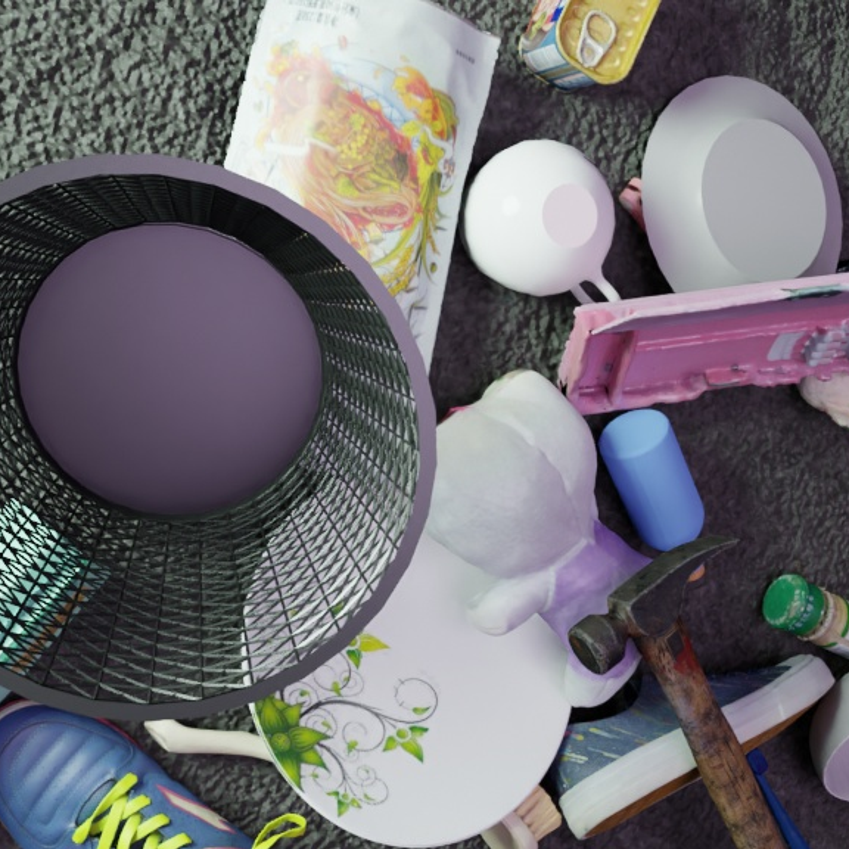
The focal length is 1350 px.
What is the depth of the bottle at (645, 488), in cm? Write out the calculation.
Edges: (622, 413), (677, 547)
Real span ≈ 9.6 cm
Span in pixels = √((677 − 622)² + (547 − 413)²) = 145 px
Distance from the camera = focal length × real span / span in pixels = 1350 × 9.6 / 145 = 89.4 cm
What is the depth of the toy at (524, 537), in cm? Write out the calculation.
Edges: (456, 408), (607, 701)
Real span ≈ 20.2 cm
Span in pixels = √((607 − 456)² + (701 − 408)²) = 330 px
Distance from the camera = focal length × real span / span in pixels = 1350 × 20.2 / 330 = 82.6 cm
